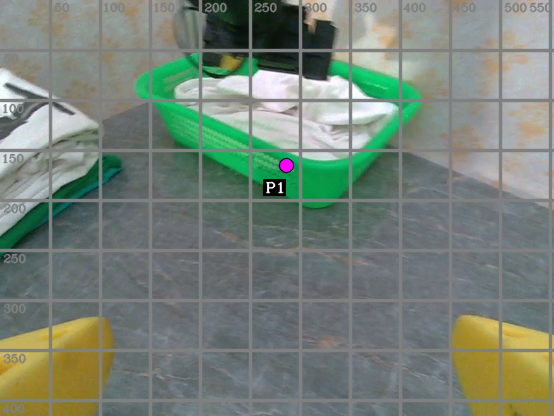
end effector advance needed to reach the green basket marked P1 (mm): 305
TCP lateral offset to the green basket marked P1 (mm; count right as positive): 6
